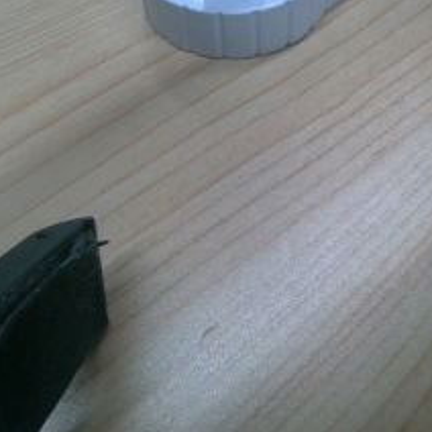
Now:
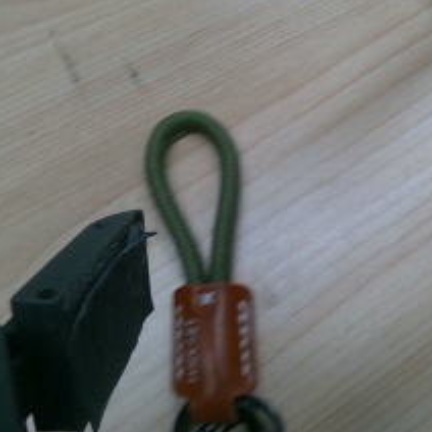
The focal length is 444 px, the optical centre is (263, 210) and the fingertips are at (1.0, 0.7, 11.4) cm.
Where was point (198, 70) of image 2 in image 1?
out of view
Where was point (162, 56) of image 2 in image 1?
out of view
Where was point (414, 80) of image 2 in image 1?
[106, 135]
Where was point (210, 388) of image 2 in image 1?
out of view
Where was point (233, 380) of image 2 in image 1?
out of view
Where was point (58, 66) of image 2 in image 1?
out of view
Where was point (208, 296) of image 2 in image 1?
out of view
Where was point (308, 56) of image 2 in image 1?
out of view
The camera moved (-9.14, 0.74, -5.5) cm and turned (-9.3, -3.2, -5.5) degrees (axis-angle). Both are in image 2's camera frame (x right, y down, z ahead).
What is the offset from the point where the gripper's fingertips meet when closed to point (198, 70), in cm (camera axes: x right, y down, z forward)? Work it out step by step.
In image 1: out of view, so can't triangulate
Estimated depth ~ 17.3 cm
Right of the camera = (x - centre x) * depth / focal length = (198 - 263) * 17.3 / 444 = -2.5 cm
Down from the camera = (y - centre y) * depth / focal length = (70 - 210) * 17.3 / 444 = -5.5 cm
Offset = (right, down, depth) - fingertips = (-2.5, -5.5, 17.3) - (1.0, 0.7, 11.4) = (-3.5, -6.2, 5.9) cm
Between the fingers? no
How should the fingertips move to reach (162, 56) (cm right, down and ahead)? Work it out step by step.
In image 1: out of view, so can't triangulate
Estimated depth ~ 17.6 cm
Right of the camera = (x - centre x) * depth / focal length = (162 - 263) * 17.6 / 444 = -4.0 cm
Down from the camera = (y - centre y) * depth / focal length = (56 - 210) * 17.6 / 444 = -6.1 cm
Offset = (right, down, depth) - fingertips = (-4.0, -6.1, 17.6) - (1.0, 0.7, 11.4) = (-5.0, -6.8, 6.2) cm
Between the fingers? no
